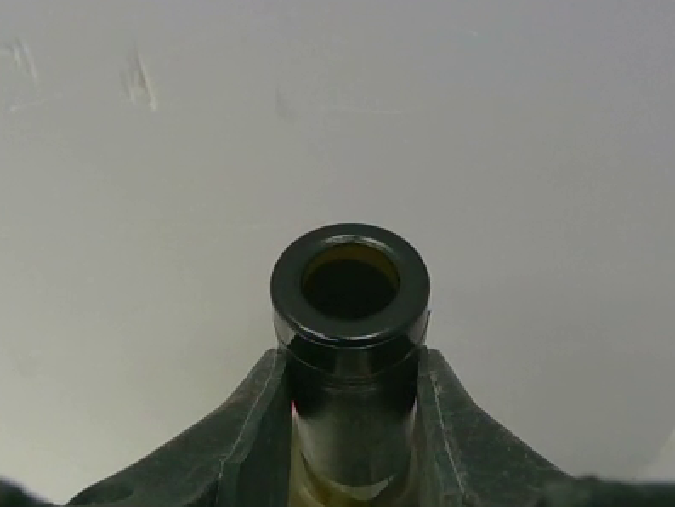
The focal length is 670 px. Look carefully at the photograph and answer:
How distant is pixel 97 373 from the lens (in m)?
0.265

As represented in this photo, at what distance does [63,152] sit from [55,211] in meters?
0.024

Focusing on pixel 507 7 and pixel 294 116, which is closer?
pixel 507 7

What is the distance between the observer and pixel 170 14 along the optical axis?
0.537 feet

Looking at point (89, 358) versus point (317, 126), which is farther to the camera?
point (89, 358)

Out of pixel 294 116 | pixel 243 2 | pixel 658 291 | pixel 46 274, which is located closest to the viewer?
pixel 243 2

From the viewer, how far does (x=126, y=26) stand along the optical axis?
166 mm

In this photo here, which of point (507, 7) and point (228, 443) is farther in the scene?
point (507, 7)

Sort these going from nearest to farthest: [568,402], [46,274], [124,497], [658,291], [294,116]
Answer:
[124,497] → [294,116] → [46,274] → [658,291] → [568,402]

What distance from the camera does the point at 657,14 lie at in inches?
6.50

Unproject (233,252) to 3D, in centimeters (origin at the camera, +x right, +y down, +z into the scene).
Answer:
(-3.3, 0.0, 22.1)

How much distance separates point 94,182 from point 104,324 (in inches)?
2.58

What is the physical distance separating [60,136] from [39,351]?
10.1cm

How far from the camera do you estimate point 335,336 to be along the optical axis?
0.117 metres

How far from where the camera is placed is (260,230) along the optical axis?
0.215 m

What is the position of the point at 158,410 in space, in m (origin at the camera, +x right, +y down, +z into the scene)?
(-0.076, 0.067, 0.287)

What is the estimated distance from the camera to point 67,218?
0.683 ft

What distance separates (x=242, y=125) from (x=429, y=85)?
0.170 feet

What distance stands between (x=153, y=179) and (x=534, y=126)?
11.1cm

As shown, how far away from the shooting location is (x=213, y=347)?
10.12 inches

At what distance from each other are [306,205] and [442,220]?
0.044m

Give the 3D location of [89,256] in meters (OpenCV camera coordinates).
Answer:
(-0.079, 0.001, 0.220)

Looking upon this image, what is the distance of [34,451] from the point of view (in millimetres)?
306
